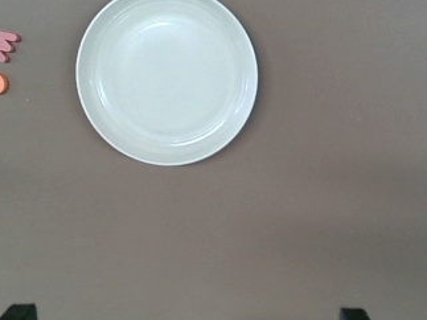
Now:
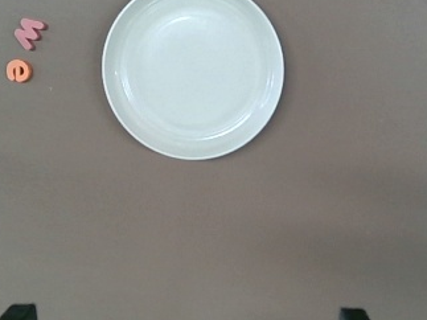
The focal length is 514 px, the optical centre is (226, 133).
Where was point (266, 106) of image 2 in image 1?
[242, 110]
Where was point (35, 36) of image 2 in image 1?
[8, 48]
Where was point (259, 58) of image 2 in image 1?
[233, 62]
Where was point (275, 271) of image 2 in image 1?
[260, 274]
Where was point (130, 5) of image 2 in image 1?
[101, 14]
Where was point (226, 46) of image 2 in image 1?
[200, 51]
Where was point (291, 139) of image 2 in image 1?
[269, 141]
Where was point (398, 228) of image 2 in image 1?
[381, 226]
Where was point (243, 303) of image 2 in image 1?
[230, 307]
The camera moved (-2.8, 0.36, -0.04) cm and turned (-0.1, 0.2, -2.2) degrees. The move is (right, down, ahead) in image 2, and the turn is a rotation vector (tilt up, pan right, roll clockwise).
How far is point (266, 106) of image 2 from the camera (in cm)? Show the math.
Same point in image 1: (242, 110)
Lens distortion: small
Corrected for the turn = (242, 110) rotated by (0.1, -0.2, 2.2) degrees = (241, 110)
Parallax in x = 241 − 266 = -25 px
Pixels from centre = 241 − 226 = 15 px
Depth = (focal length × move right − pixels from centre × move ahead) ÷ parallax = (514 × (-2.8) − 15 × (-0.04)) ÷ (-25) = (-1439.2 − (-0.6)) ÷ (-25) = -1438.6 ÷ (-25) = 57.5 cm
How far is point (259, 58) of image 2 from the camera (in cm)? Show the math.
Same point in image 1: (233, 62)
Lens distortion: small
Corrected for the turn = (233, 62) rotated by (0.1, -0.2, 2.2) degrees = (234, 61)
Parallax in x = 234 − 259 = -25 px
Pixels from centre = 234 − 226 = 8 px
Depth = (focal length × move right − pixels from centre × move ahead) ÷ parallax = (514 × (-2.8) − 8 × (-0.04)) ÷ (-25) = (-1439.2 − (-0.32)) ÷ (-25) = -1438.88 ÷ (-25) = 57.6 cm
